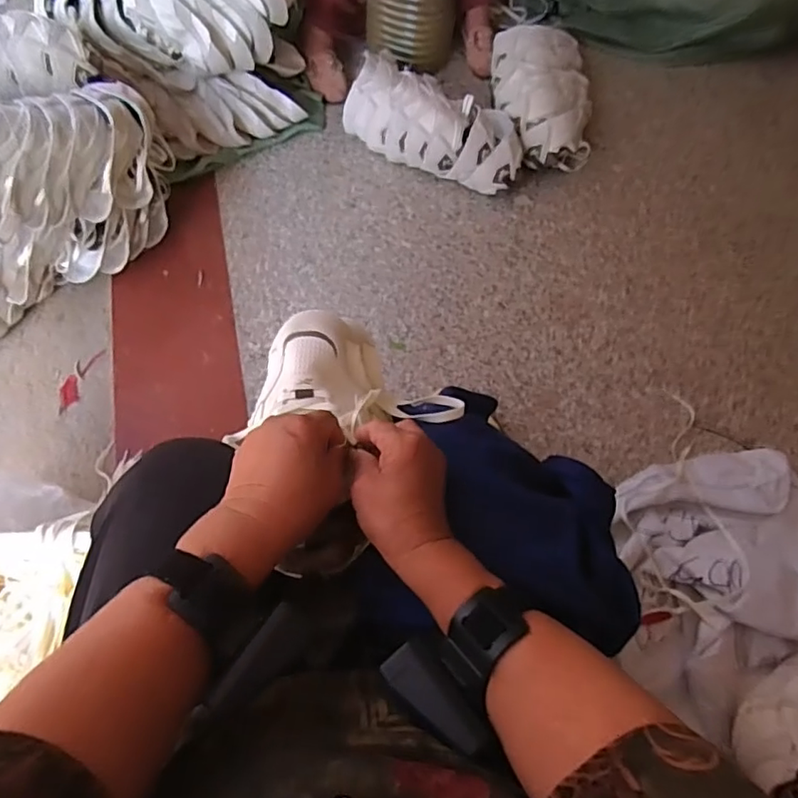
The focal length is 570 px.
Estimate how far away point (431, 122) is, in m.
1.11
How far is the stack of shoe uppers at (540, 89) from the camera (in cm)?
123.1
